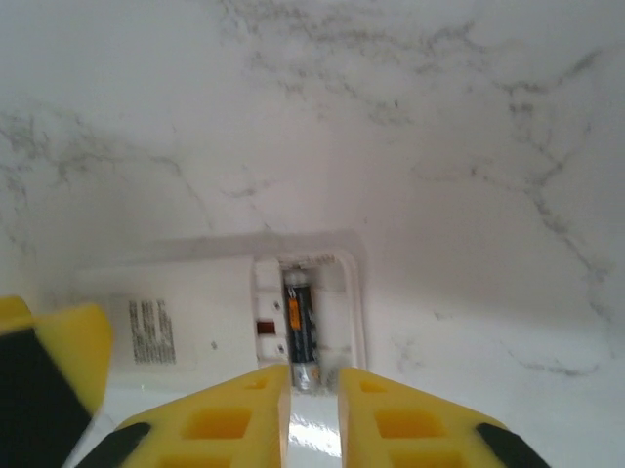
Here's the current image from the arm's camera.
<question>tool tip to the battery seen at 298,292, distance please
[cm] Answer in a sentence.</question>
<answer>From the fingertips, the distance to the battery seen at 298,292 comes to 4.7 centimeters.</answer>
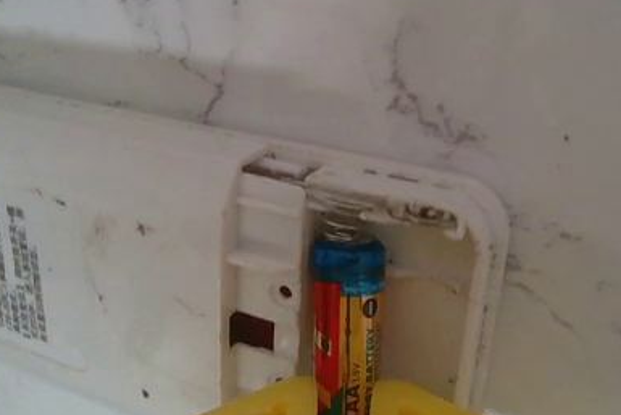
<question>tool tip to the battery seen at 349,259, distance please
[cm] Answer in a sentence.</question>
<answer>From the fingertips, the distance to the battery seen at 349,259 comes to 2.6 centimeters.</answer>
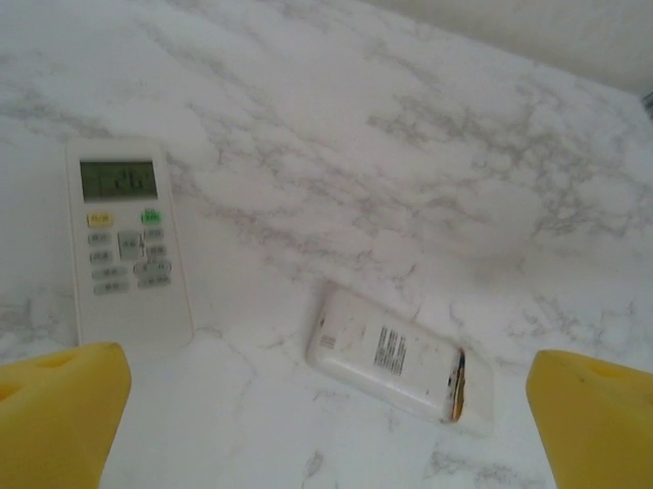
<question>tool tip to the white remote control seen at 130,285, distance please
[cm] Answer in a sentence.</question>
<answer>From the fingertips, the distance to the white remote control seen at 130,285 comes to 15.4 centimeters.</answer>
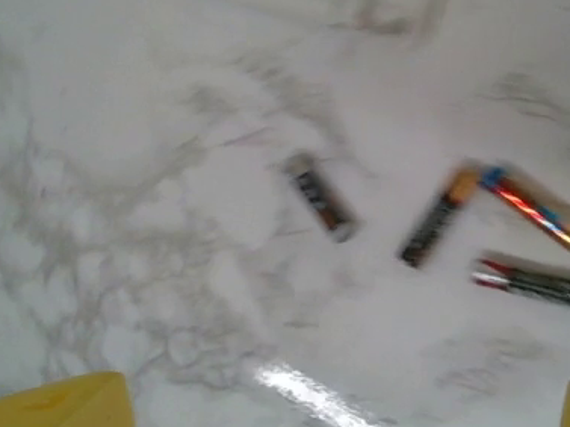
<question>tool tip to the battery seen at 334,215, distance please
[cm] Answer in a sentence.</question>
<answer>From the fingertips, the distance to the battery seen at 334,215 comes to 15.5 centimeters.</answer>
